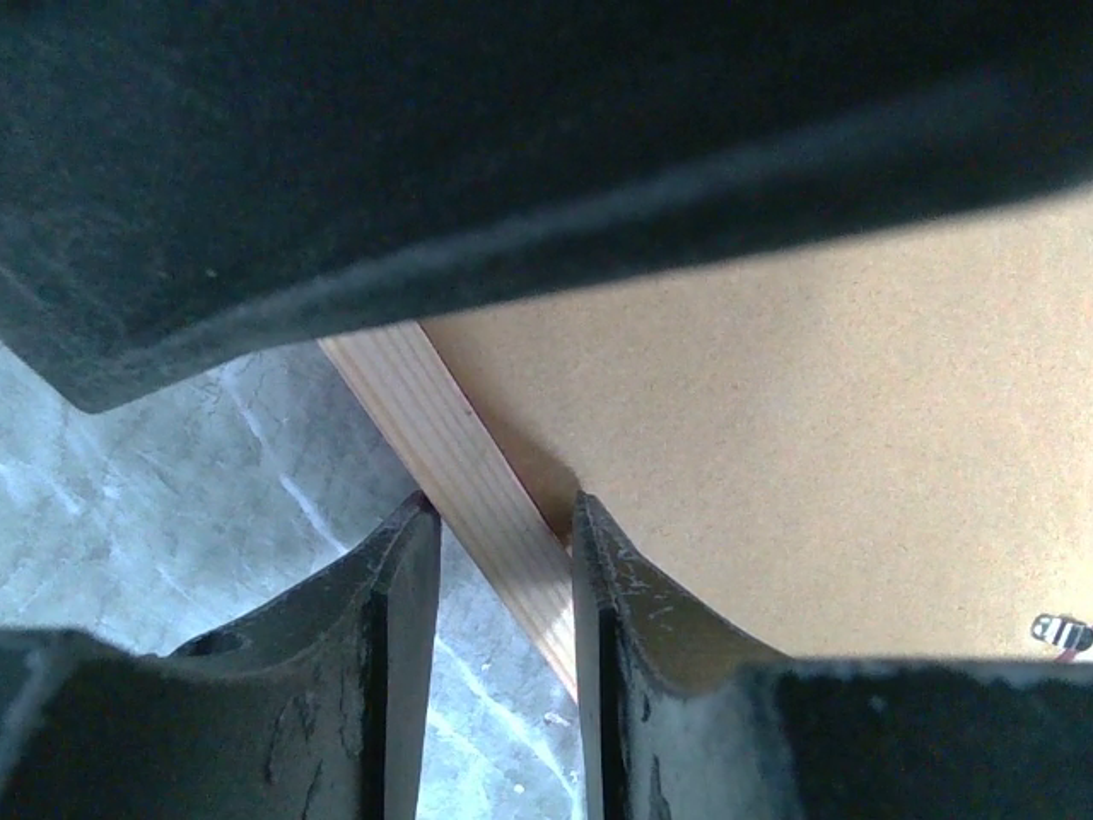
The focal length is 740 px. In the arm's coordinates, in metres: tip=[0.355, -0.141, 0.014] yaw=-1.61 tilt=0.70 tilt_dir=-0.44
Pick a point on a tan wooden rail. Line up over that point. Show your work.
Tan wooden rail: at (473, 462)
Where the gripper would land: (507, 501)
Error right in the image ~ -0.010 m
Error up in the image ~ 0.013 m
Image right, in the arm's axes = (cos(yaw), sin(yaw)) = (cos(-1.61), sin(-1.61)) = (-0.039, -0.999)
Image up, in the arm's axes = (-sin(yaw), cos(yaw)) = (0.999, -0.039)
Move = error right * image right + error up * image up = -0.010 * (-0.039, -0.999) + 0.013 * (0.999, -0.039) = (0.013, 0.009) m
New position = tip + move = (0.355, -0.141) + (0.013, 0.009) = (0.368, -0.132) m
Length of the move = sqrt(0.013**2 + 0.009**2) = 0.016 m
Lined up already (within 0.02 m)? 0.016 < 0.02, so yes
